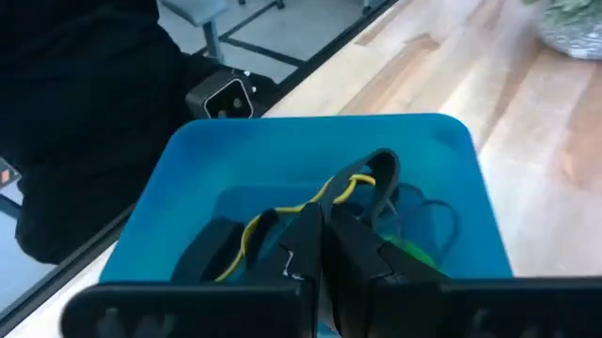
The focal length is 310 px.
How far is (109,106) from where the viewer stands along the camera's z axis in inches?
17.25

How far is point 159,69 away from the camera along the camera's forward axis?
0.493 metres

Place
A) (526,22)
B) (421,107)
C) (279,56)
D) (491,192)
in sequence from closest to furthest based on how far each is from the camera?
(491,192), (421,107), (526,22), (279,56)

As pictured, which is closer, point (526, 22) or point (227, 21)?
point (526, 22)

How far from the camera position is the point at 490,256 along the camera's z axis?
0.135m

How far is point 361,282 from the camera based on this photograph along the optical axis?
0.206 feet

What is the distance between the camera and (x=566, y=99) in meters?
0.262

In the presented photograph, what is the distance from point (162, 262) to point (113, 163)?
0.311 meters

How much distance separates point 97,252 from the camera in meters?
0.236

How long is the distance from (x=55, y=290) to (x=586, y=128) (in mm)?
422

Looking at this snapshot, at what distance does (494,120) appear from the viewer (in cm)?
26.0

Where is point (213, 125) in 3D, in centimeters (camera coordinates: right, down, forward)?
(-5.8, -2.9, 21.1)

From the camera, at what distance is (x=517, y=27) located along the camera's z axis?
1.113 feet

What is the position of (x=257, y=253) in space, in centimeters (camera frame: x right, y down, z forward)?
(-2.8, 5.8, 20.9)

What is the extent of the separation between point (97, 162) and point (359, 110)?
1.222 feet

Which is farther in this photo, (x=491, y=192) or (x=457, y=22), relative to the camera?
(x=457, y=22)

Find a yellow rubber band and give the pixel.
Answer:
(293, 209)

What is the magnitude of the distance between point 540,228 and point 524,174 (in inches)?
1.77

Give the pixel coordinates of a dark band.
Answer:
(382,171)
